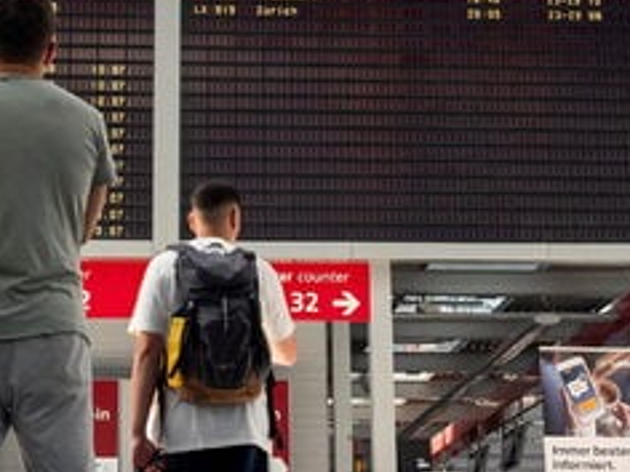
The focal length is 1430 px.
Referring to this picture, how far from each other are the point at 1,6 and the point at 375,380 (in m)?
7.75

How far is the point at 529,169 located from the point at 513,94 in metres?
0.58

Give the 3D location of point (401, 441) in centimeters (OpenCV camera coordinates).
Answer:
(158, 377, 2630)

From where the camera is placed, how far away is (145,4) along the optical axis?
34.2ft

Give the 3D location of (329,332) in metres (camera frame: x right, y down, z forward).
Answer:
(0.13, 0.92, 13.61)

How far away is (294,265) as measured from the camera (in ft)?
33.6

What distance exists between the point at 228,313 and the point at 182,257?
25 cm

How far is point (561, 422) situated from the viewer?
1121 centimetres

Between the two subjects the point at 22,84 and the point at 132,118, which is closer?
the point at 22,84

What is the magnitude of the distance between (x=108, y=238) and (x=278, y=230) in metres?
1.19

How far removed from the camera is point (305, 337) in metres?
12.9

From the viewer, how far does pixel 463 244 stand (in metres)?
10.1

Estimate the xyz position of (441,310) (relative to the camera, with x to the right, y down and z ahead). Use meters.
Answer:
(1.40, 0.84, 16.02)

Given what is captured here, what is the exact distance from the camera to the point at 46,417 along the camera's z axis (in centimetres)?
323

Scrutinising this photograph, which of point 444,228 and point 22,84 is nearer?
point 22,84

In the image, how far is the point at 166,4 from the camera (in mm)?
10389

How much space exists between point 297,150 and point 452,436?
14787 mm

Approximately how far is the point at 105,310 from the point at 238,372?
19.7ft

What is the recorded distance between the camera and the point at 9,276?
10.8ft

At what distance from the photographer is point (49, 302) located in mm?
3291
